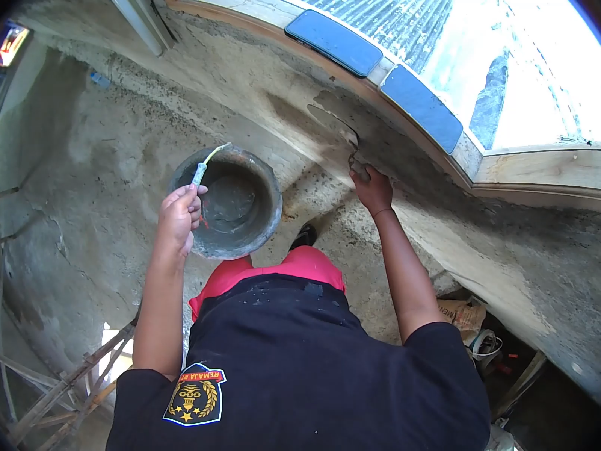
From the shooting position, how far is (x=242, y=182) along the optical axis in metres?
0.705

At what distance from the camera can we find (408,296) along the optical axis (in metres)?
0.396

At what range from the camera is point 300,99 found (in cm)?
52.2

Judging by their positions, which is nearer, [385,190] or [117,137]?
[385,190]

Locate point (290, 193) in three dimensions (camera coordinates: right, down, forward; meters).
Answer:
(-0.060, -0.182, 1.327)

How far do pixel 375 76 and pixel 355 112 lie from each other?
0.396 ft

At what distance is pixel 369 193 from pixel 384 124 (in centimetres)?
17.4

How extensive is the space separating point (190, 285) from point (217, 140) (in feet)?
3.023

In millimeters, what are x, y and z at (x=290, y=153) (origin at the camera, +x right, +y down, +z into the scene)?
(-51, -391, 1217)

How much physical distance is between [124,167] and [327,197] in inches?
52.81

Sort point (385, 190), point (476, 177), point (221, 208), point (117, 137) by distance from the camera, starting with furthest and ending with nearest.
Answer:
1. point (117, 137)
2. point (221, 208)
3. point (385, 190)
4. point (476, 177)

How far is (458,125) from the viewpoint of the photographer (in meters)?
0.313

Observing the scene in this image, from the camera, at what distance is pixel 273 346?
25.7 cm

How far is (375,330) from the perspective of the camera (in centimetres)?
150.6

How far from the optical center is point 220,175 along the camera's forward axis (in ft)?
2.270

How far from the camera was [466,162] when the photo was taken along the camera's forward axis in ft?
1.085

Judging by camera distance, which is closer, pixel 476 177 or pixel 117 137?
pixel 476 177

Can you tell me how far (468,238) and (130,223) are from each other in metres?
1.763

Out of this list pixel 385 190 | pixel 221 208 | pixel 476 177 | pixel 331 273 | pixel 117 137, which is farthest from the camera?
pixel 117 137

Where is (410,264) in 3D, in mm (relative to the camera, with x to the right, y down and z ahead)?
(223, 77, 425)

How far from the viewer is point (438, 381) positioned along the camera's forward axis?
0.185m

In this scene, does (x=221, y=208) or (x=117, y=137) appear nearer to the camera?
(x=221, y=208)

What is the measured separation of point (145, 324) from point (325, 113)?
0.581m
